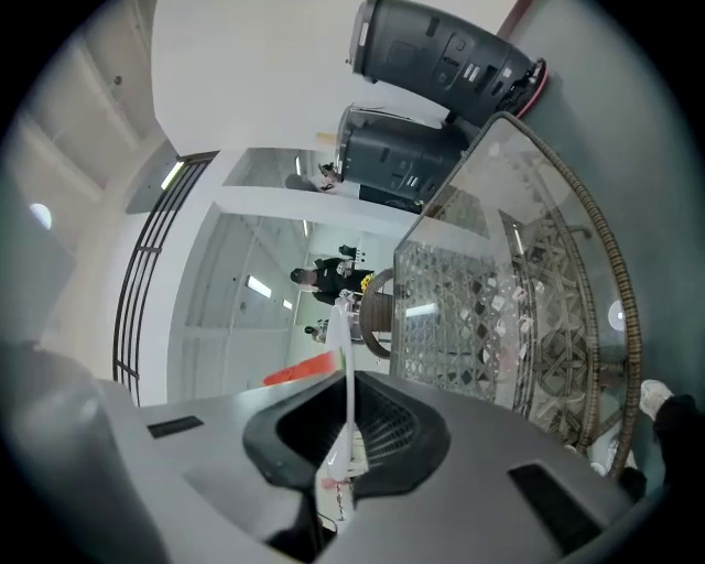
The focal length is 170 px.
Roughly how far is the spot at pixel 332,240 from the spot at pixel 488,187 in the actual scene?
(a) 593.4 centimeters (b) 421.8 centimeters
a
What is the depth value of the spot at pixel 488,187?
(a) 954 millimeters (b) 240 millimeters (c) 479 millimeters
b
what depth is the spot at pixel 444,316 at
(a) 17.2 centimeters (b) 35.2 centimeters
b
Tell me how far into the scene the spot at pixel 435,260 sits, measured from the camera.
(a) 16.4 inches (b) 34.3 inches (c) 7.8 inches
a
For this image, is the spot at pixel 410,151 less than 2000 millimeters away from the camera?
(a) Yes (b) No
a
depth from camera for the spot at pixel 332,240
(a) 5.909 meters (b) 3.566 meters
a
